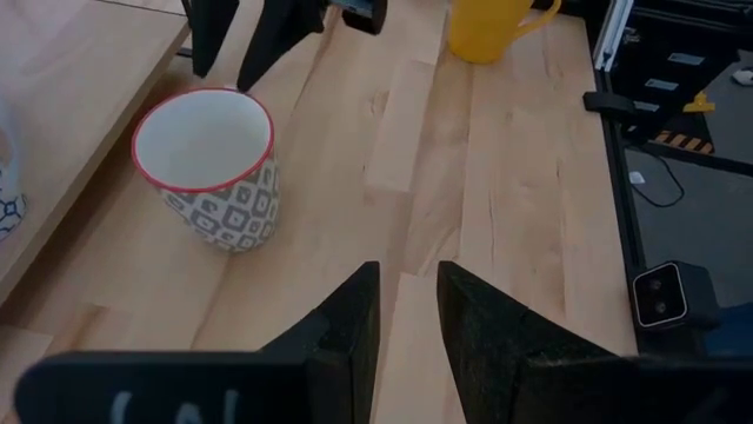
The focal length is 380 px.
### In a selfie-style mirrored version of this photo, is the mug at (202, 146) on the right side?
yes

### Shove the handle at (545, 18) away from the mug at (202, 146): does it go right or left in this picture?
right

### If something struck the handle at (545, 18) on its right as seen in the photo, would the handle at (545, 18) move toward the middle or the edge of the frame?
the middle

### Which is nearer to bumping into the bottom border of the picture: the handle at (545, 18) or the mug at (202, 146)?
the mug

